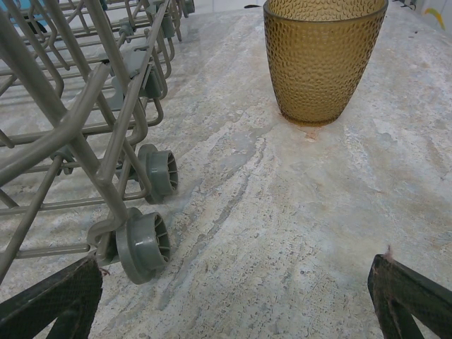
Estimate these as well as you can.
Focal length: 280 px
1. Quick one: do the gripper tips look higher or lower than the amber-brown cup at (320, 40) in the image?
In the image, the gripper tips appear lower than the amber-brown cup at (320, 40).
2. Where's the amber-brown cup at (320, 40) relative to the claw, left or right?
Right, as far as I can tell.
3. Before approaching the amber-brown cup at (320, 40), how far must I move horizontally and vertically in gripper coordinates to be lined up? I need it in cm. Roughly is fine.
Shift 5 centimetres to the right and 7 centimetres up.
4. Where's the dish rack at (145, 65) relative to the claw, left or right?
Left, as far as I can tell.
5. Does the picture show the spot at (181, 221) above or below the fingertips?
The spot at (181, 221) appears above the fingertips in the picture.
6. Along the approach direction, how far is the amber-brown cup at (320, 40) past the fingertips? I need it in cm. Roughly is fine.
10 centimetres.
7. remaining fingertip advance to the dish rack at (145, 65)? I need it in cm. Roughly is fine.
About 7 centimetres along the axis.
